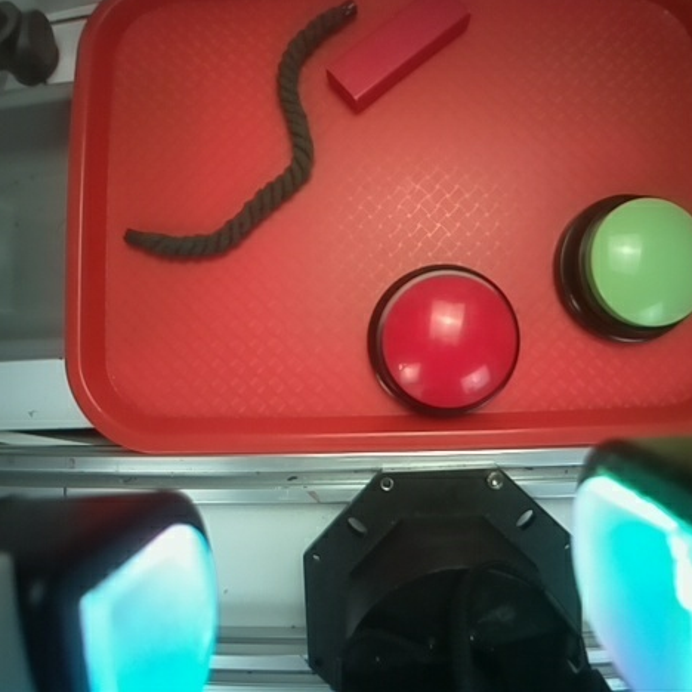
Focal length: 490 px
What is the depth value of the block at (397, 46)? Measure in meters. 0.290 meters.
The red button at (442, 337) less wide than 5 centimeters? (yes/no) No.
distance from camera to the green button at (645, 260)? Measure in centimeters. 26.2 centimeters.
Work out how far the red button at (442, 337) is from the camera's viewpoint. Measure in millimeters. 263 millimeters.
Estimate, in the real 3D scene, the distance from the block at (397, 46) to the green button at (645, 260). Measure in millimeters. 194 millimeters.
